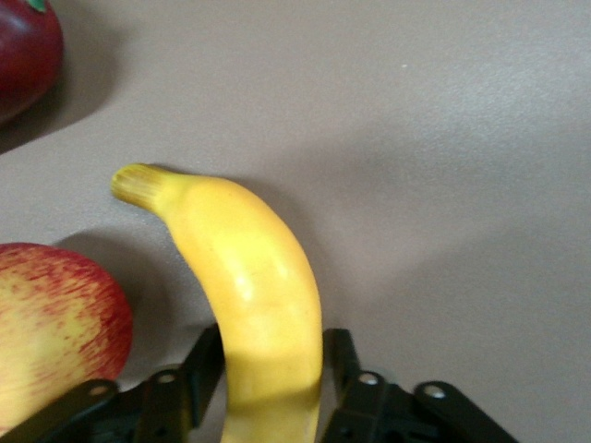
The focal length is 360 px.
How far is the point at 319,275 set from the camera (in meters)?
0.155

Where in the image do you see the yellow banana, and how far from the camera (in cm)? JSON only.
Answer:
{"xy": [250, 278], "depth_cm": 11.9}

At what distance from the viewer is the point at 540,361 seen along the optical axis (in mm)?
154

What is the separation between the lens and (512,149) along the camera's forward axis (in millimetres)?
149

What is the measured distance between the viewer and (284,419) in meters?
0.119

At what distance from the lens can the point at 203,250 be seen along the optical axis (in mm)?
123

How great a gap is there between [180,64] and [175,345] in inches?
4.81

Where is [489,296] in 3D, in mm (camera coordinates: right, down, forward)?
(82, 31, 153)

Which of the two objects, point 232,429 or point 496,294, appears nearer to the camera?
point 232,429

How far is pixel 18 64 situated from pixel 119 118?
3.9 cm

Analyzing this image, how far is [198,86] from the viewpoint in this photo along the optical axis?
151mm

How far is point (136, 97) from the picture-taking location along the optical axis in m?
0.152

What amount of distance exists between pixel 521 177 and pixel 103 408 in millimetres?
173

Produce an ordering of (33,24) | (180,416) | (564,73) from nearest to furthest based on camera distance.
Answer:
(180,416)
(33,24)
(564,73)

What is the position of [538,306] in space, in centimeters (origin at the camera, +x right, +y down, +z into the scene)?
(10.4, 3.5, 15.3)

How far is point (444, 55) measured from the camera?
5.80 inches

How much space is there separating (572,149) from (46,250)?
21.0 cm
